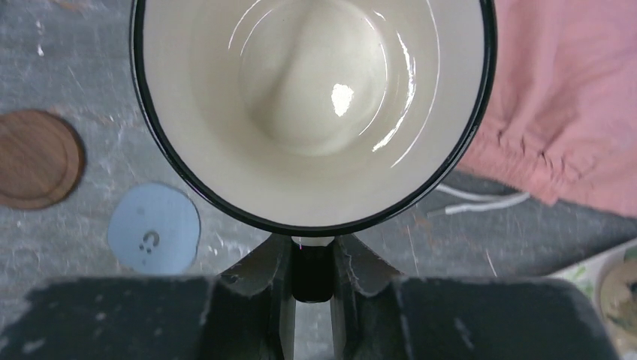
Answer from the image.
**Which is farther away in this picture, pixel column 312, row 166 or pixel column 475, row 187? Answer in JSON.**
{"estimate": "pixel column 475, row 187"}

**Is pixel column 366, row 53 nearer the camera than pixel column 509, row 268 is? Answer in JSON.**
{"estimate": true}

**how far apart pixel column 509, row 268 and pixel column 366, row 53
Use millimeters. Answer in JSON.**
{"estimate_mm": 318}

